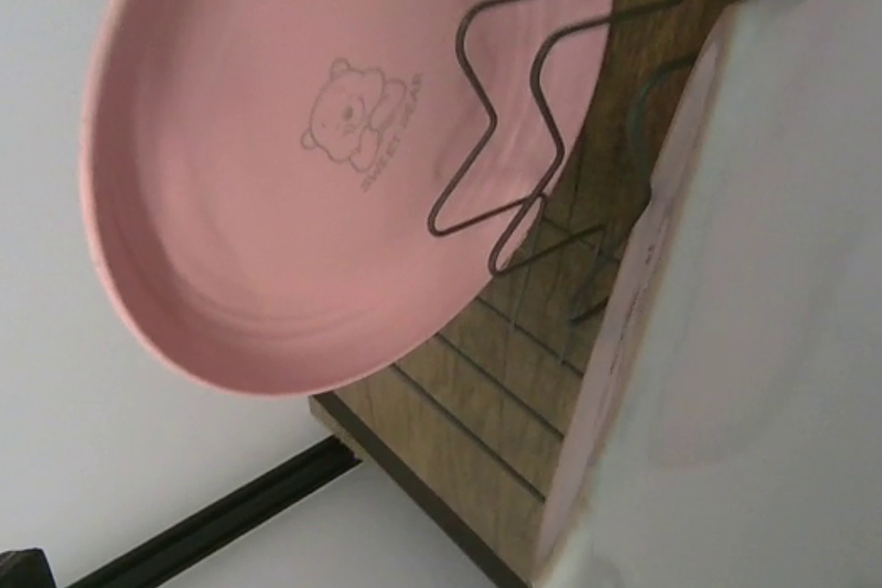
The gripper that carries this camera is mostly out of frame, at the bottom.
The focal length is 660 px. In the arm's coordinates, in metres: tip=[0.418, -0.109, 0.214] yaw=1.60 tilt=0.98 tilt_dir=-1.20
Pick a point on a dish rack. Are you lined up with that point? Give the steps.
Dish rack: at (494, 383)
Where the gripper would land if it went straight down: right of the image
Offset right in the image ≈ -0.144 m
Offset up in the image ≈ -0.185 m
Image right, in the arm's axes = (cos(yaw), sin(yaw)) = (cos(1.60), sin(1.60)) = (-0.029, 1.000)
Image up, in the arm's axes = (-sin(yaw), cos(yaw)) = (-1.000, -0.029)
Move = offset right · image right + offset up · image up = -0.144 · (-0.029, 1.000) + (-0.185) · (-1.000, -0.029) = (0.189, -0.139) m
New position = tip + move = (0.418, -0.109) + (0.189, -0.139) = (0.607, -0.248) m
Distance to move = √(0.189² + (-0.139)²) = 0.235 m
Lined up (within 0.02 m)? 0.235 ≥ 0.02, so no
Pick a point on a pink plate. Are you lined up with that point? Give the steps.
Pink plate: at (285, 113)
Where the gripper would land if it went straight down: right of the image
Offset right in the image ≈ -0.136 m
Offset up in the image ≈ 0.011 m
Image right, in the arm's axes = (cos(yaw), sin(yaw)) = (cos(1.60), sin(1.60)) = (-0.029, 1.000)
Image up, in the arm's axes = (-sin(yaw), cos(yaw)) = (-1.000, -0.029)
Move = offset right · image right + offset up · image up = -0.136 · (-0.029, 1.000) + 0.011 · (-1.000, -0.029) = (-0.007, -0.136) m
New position = tip + move = (0.418, -0.109) + (-0.007, -0.136) = (0.411, -0.245) m
Distance to move = √((-0.007)² + (-0.136)²) = 0.136 m
Lined up (within 0.02 m)? 0.136 ≥ 0.02, so no
